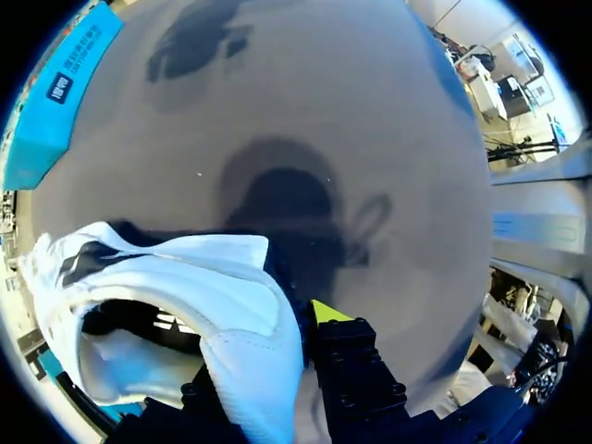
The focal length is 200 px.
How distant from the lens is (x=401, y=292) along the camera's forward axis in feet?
0.542

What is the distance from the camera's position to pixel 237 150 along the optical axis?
0.148 metres

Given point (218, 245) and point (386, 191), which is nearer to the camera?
point (218, 245)

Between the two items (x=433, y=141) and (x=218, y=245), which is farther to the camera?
(x=433, y=141)

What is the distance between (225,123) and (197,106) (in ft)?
0.128

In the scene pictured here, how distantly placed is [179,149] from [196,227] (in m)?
0.073

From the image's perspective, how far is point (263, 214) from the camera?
153 mm

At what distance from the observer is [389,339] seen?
0.169 metres

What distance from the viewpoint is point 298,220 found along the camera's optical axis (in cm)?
15.5

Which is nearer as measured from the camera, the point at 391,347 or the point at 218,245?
the point at 218,245

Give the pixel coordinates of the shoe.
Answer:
[213, 297]

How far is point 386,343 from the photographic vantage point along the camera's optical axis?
0.169 meters

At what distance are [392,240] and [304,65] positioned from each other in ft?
0.621

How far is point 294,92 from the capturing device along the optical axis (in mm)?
147

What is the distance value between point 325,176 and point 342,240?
0.054 m

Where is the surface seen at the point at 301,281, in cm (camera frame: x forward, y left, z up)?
(15.9, -0.6, -4.6)

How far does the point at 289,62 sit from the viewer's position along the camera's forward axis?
14.4cm

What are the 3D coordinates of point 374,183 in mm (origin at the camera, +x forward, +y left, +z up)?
(156, -69, 37)
